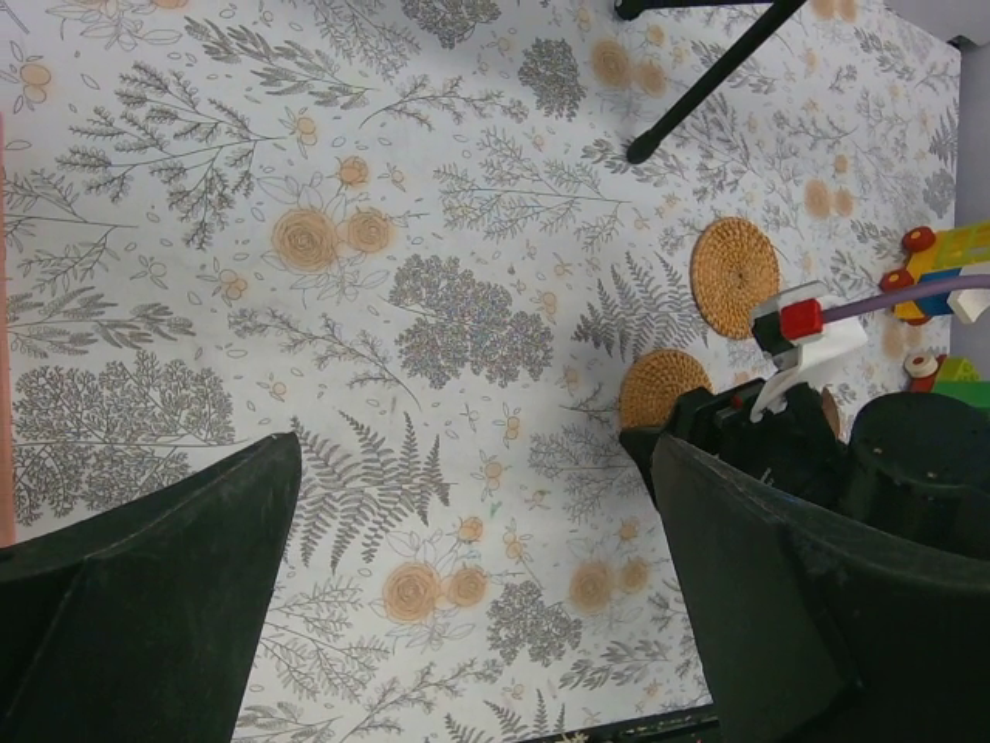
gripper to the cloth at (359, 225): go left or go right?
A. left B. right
A

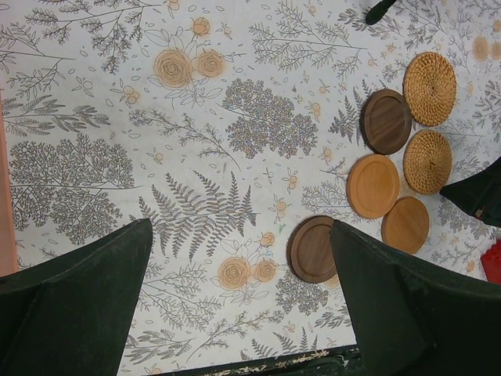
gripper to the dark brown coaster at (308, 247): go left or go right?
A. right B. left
A

